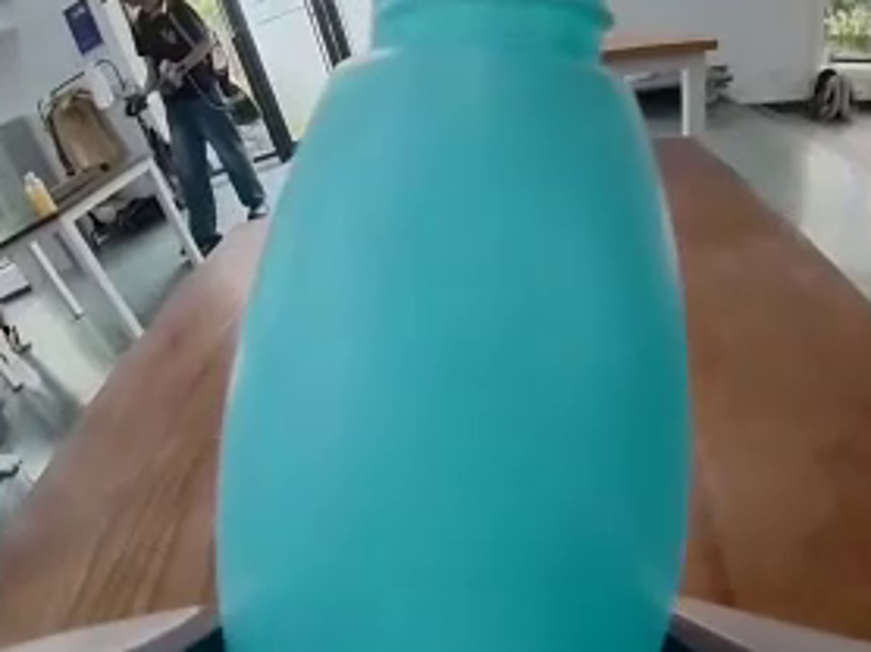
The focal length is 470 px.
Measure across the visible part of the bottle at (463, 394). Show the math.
Physical size ≈ 5.7 cm
Opposite edges: (230, 394), (687, 394)
Size in pixels = 687 − 230 = 457 px
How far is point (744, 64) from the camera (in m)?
2.977
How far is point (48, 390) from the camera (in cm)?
207.9
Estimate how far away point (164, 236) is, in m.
3.466
